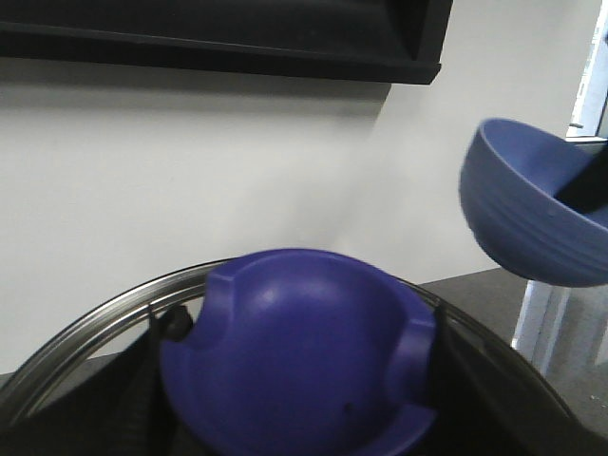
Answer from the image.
(1) How far are the pincers' tips from the lighter blue bowl near x=535, y=235, in mm?
Solution: Roughly 191 mm.
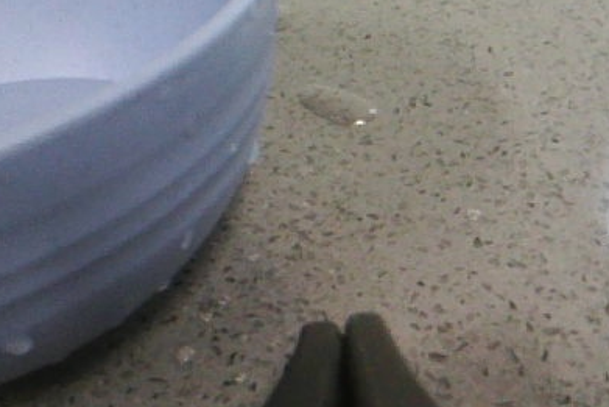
(2) How far are the pincers' tips from the lighter blue bowl near x=58, y=16, in mm?
Solution: Roughly 165 mm.
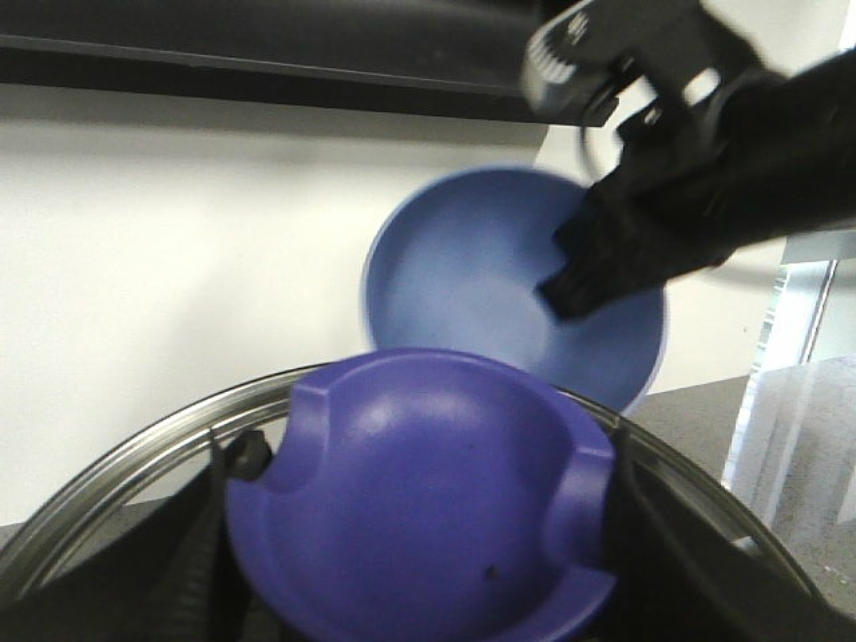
(3) How far are the pincers' tips from the lighter blue bowl near x=459, y=260, in mm?
Solution: Roughly 242 mm.
